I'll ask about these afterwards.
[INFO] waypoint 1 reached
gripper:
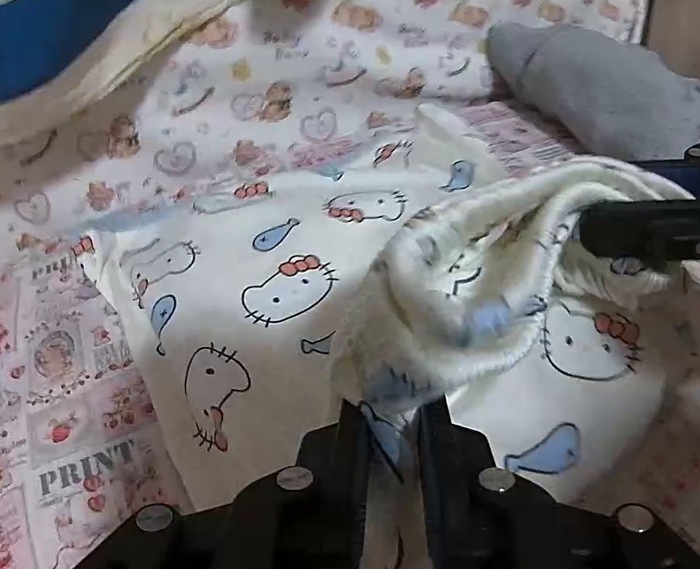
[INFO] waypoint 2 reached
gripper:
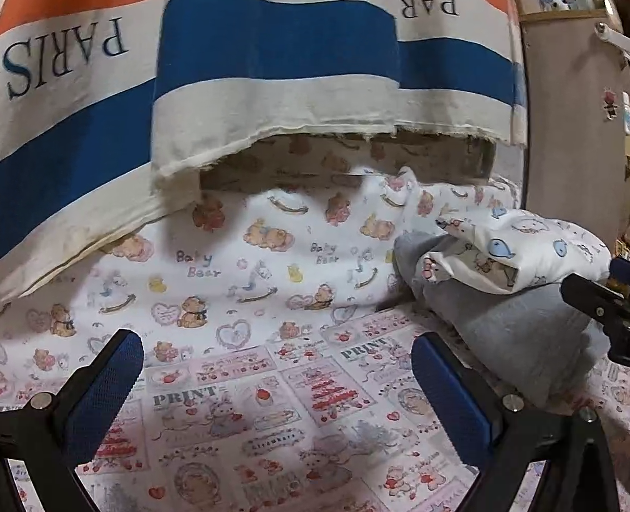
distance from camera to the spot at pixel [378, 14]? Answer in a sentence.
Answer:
The z-distance from the camera to the spot at pixel [378, 14] is 20.0 cm.
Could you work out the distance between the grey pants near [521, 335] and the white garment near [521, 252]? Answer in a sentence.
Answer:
Measured in 3D, the distance from the grey pants near [521, 335] to the white garment near [521, 252] is 6.9 cm.
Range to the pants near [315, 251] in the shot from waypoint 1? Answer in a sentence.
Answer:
The camera's distance to the pants near [315, 251] in the shot from waypoint 1 comes out to 24.2 cm.
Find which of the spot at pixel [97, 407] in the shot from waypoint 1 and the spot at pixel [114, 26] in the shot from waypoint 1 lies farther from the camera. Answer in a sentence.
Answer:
In terms of distance to the camera, between the spot at pixel [97, 407] in the shot from waypoint 1 and the spot at pixel [114, 26] in the shot from waypoint 1 the larger belongs to the spot at pixel [114, 26] in the shot from waypoint 1.
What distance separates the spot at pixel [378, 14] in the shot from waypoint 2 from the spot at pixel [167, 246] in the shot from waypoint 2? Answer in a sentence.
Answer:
The straight-line distance between the spot at pixel [378, 14] in the shot from waypoint 2 and the spot at pixel [167, 246] in the shot from waypoint 2 is 25.9 cm.
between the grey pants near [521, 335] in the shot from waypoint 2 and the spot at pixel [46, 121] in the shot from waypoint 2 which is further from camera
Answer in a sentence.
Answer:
Of the two, the grey pants near [521, 335] in the shot from waypoint 2 and the spot at pixel [46, 121] in the shot from waypoint 2, the farther is the grey pants near [521, 335] in the shot from waypoint 2.
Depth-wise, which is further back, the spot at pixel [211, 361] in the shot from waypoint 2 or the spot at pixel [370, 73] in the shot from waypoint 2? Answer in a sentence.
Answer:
Of the spot at pixel [211, 361] in the shot from waypoint 2 and the spot at pixel [370, 73] in the shot from waypoint 2, the one with the larger depth is the spot at pixel [211, 361] in the shot from waypoint 2.
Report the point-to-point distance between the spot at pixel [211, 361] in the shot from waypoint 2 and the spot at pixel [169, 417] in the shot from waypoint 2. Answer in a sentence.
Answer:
Between the spot at pixel [211, 361] in the shot from waypoint 2 and the spot at pixel [169, 417] in the shot from waypoint 2, the distance is 7.5 cm.
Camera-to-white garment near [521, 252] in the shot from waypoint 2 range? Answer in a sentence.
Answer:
The z-distance from the camera to the white garment near [521, 252] in the shot from waypoint 2 is 21.4 cm.
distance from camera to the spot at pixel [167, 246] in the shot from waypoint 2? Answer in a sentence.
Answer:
The depth of the spot at pixel [167, 246] in the shot from waypoint 2 is 23.9 cm.
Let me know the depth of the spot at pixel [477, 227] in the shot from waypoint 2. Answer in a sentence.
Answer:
The range from the camera to the spot at pixel [477, 227] in the shot from waypoint 2 is 25.4 cm.
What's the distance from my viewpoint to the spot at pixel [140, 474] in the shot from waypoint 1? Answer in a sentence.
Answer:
Along the camera's viewing axis, the spot at pixel [140, 474] in the shot from waypoint 1 is 16.4 cm out.
